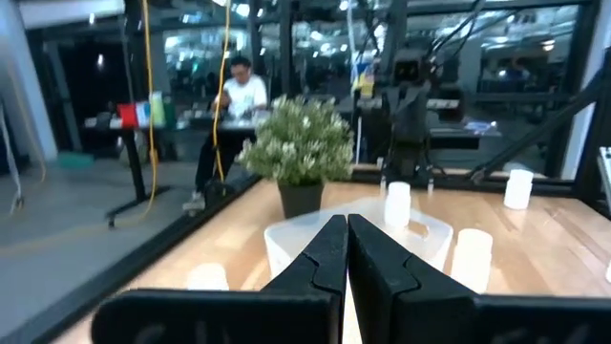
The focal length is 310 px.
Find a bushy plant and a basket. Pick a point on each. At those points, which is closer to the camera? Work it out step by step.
Bushy plant: pixel (300, 143), depth ≈ 47.7 cm
Basket: pixel (286, 234), depth ≈ 38.4 cm
Compare the depths: 38.4 < 47.7
Closer: basket
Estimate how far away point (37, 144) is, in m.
3.72
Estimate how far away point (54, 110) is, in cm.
379.8
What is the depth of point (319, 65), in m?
2.63
